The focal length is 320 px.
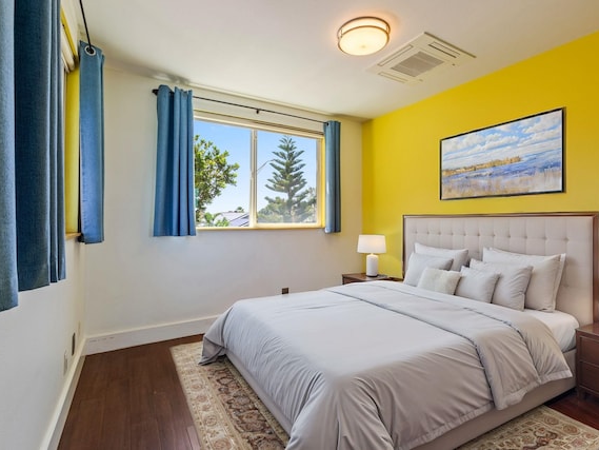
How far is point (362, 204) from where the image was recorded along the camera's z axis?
4.74 meters

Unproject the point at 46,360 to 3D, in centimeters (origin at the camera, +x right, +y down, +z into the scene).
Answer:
(-127, 68, 164)

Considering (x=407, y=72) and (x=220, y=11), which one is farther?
(x=407, y=72)

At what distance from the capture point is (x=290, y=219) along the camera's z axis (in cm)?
427

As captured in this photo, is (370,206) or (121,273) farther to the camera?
(370,206)

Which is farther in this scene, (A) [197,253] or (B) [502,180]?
(A) [197,253]

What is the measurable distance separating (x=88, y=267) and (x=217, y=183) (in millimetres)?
1518

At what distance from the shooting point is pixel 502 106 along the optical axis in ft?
9.83

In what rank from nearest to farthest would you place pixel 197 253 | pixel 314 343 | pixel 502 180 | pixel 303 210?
pixel 314 343
pixel 502 180
pixel 197 253
pixel 303 210

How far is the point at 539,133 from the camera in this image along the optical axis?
107 inches

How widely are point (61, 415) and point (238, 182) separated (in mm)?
2637

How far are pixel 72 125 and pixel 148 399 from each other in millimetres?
2004

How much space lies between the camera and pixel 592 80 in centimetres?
241

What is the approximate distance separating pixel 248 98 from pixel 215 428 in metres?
3.31

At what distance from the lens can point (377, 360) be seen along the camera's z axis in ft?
5.02

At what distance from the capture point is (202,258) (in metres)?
3.60

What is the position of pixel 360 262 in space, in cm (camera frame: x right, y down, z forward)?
(91, 56, 472)

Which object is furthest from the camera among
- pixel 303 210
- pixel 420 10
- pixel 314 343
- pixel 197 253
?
pixel 303 210

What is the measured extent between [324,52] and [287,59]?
355 mm

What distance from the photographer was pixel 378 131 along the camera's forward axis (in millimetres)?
4469

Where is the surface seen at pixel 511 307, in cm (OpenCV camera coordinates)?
(164, 63, 242)

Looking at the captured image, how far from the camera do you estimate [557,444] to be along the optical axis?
5.59 ft

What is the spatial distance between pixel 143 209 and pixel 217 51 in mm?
1685
